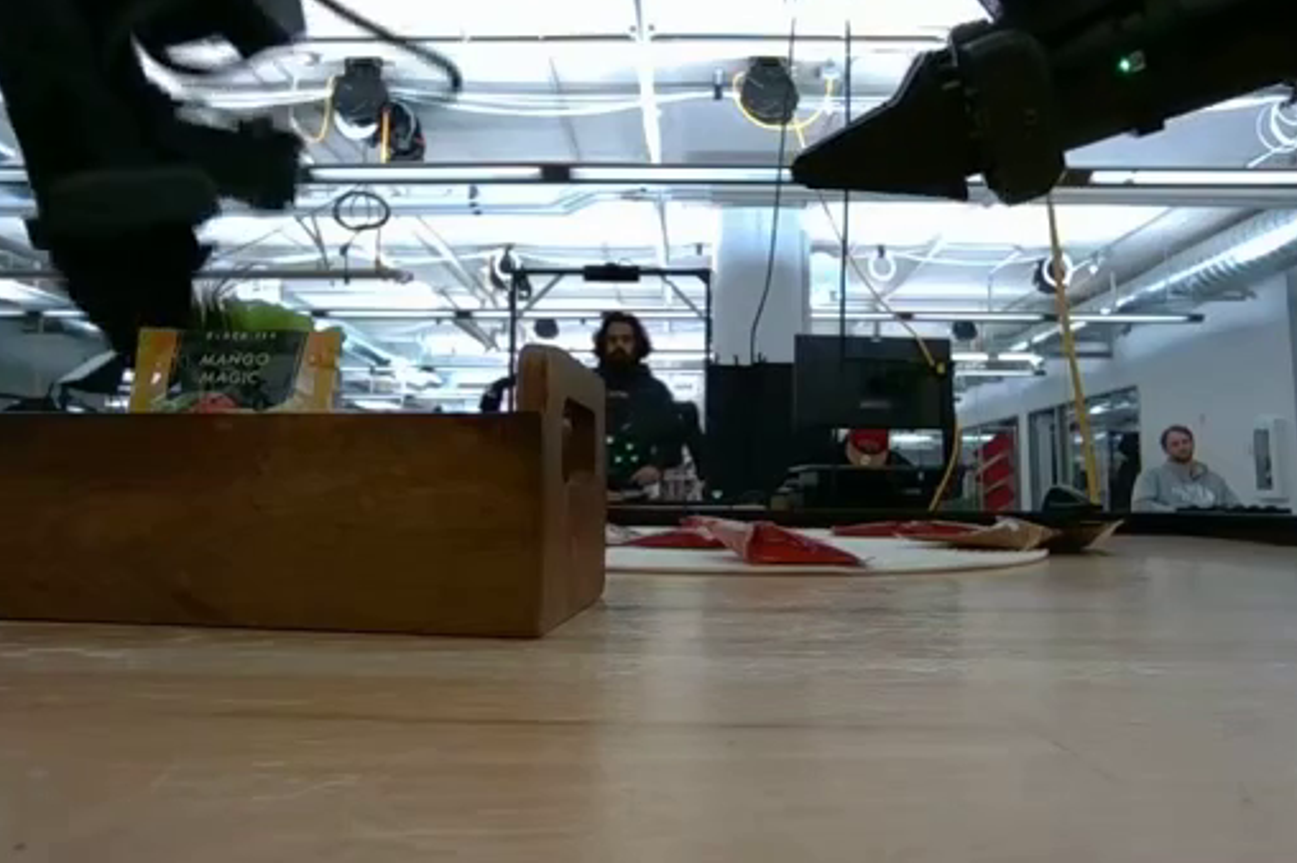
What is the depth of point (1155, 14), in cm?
30.7
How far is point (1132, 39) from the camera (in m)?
0.310
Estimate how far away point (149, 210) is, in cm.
31.5
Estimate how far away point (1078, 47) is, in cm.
31.6
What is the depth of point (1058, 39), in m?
0.318
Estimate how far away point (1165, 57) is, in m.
0.310
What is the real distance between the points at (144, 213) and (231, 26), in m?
0.101
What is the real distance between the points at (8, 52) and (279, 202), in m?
0.114
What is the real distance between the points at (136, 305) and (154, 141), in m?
0.078
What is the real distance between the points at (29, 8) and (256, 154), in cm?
9.7
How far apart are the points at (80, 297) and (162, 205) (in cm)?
6.3
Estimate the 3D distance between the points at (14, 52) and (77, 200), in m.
0.104
